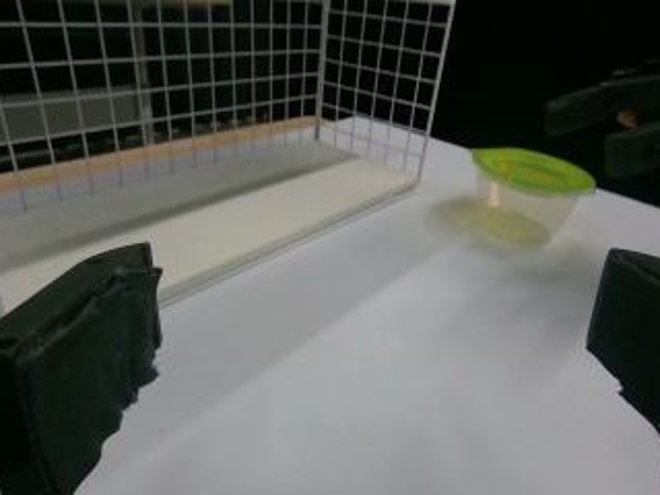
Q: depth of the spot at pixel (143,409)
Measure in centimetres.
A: It's 22.0 centimetres away.
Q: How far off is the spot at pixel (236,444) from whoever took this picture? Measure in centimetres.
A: Its depth is about 20.9 centimetres.
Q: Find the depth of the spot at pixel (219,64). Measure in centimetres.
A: I'd say 54.5 centimetres.
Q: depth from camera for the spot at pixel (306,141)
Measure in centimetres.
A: 56.3 centimetres from the camera.
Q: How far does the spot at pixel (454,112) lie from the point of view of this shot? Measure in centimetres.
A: Roughly 80.3 centimetres.
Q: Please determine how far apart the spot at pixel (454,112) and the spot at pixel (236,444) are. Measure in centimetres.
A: My estimate is 73.3 centimetres.
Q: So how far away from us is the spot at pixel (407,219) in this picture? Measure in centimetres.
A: Approximately 43.5 centimetres.
